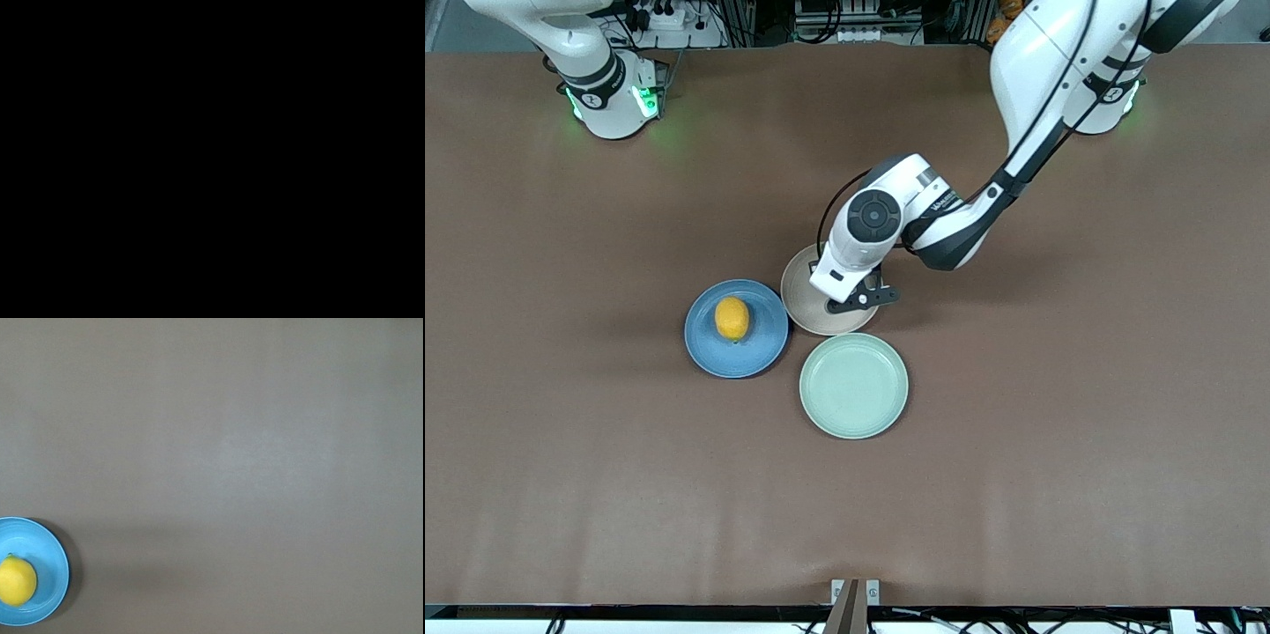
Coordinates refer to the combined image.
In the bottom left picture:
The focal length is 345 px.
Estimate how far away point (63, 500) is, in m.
0.625
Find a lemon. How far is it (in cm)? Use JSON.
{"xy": [16, 580], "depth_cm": 57.5}
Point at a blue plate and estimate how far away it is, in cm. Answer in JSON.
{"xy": [48, 554], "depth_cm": 62.2}
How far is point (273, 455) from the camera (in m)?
0.607
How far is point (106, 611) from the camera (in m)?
0.637
